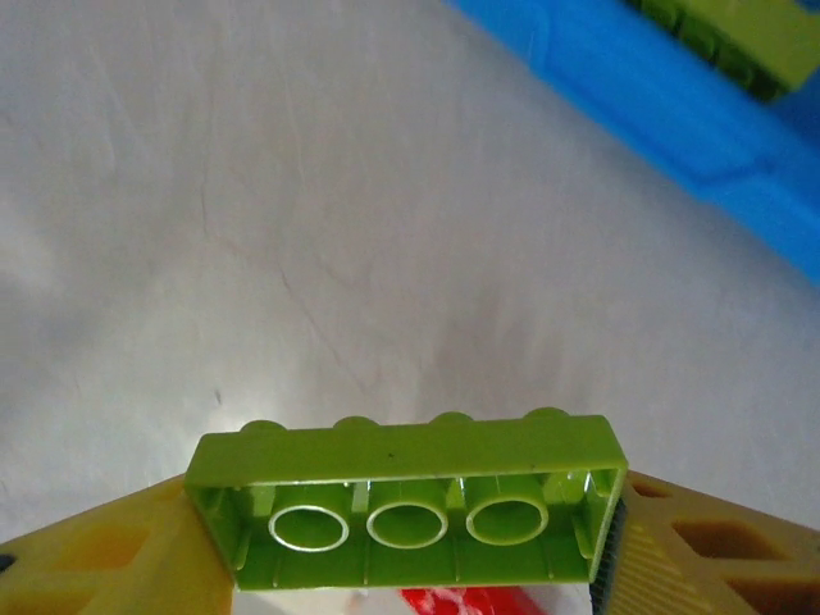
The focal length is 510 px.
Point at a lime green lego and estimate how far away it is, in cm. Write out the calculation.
Location: (454, 500)
Opposite edges: (197, 506), (619, 494)
Apparent size = sqrt((619 - 197)^2 + (506 - 494)^2) = 422 px
Real size: about 6.6 cm
Distance from the camera = focal length * real size / apparent size = 510 * 6.6 / 422 = 8.0 cm
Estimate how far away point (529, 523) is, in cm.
8.3
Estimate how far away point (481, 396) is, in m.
0.200
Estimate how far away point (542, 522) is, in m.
0.079
